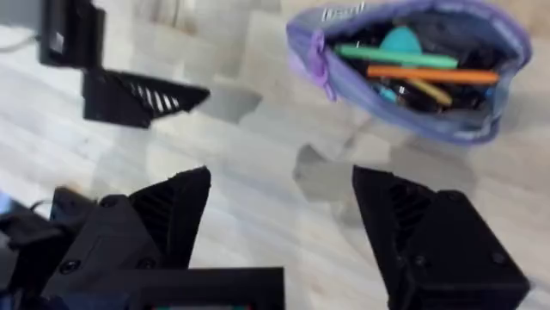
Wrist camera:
The green pen at (x=395, y=58) is how far from the camera?
a. 11.7 in
b. 5.4 in
c. 8.0 in
d. 3.7 in
=> a.
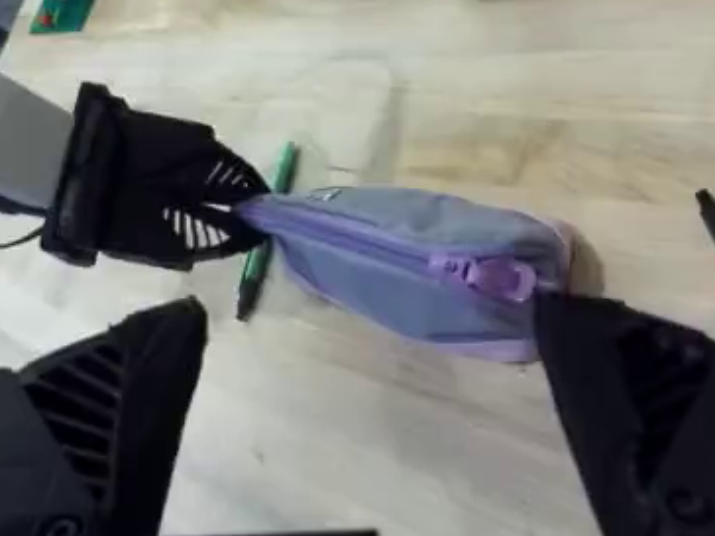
The surface at (x=93, y=185) is how far from the camera?
a. 16.0 in
b. 59.2 in
c. 113.7 in
d. 30.8 in
=> a.
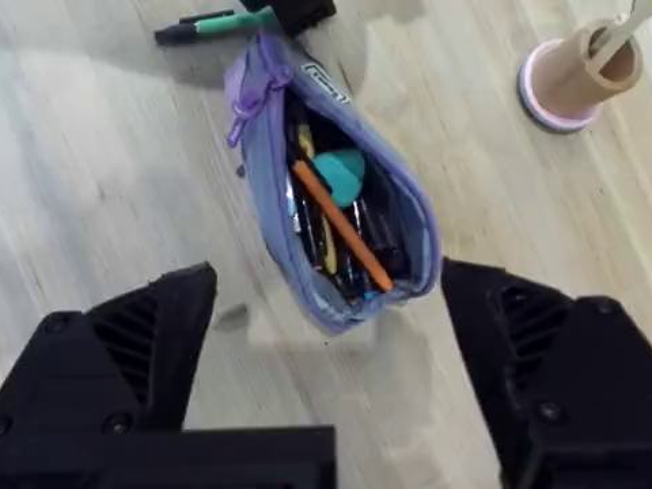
The orange pen at (x=341, y=224) is how far from the camera?
a. 19.7 in
b. 13.9 in
=> b.
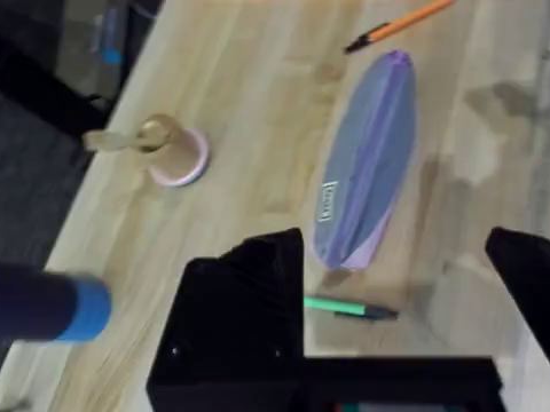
The green pen at (x=351, y=308) is how far from the camera?
a. 30.8 in
b. 16.7 in
=> b.
